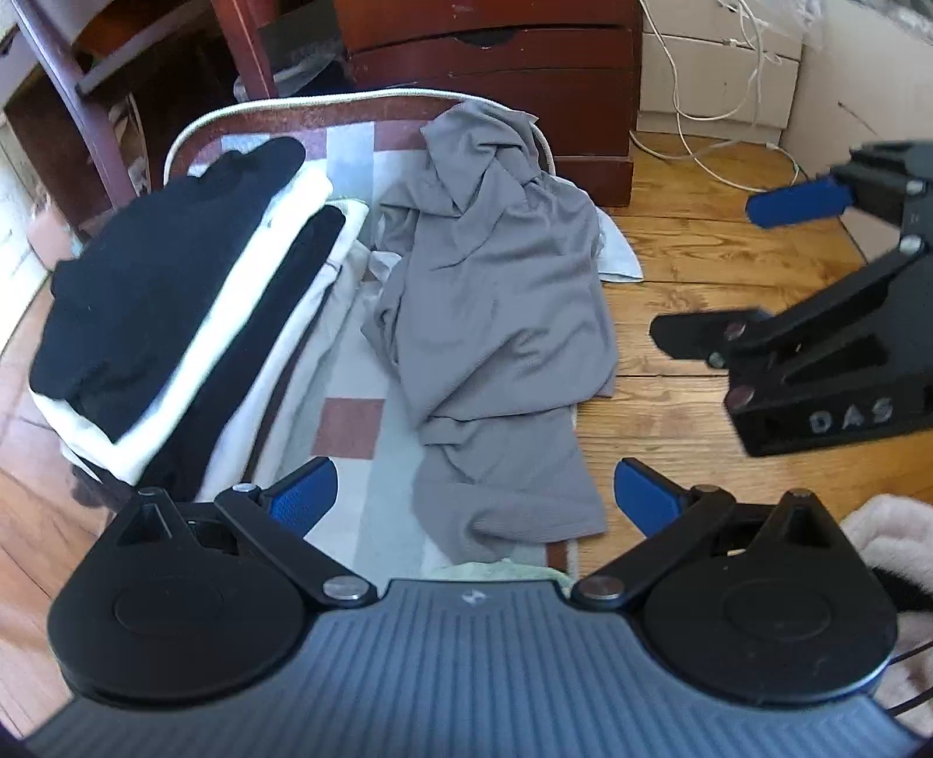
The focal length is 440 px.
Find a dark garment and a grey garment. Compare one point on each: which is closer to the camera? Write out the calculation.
Dark garment: at (131, 304), depth ≈ 25.6 cm
Grey garment: at (490, 322), depth ≈ 39.5 cm
Comparison: 25.6 < 39.5
Closer to the camera: dark garment
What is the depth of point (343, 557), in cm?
35.7
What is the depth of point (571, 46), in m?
0.394
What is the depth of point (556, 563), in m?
0.337
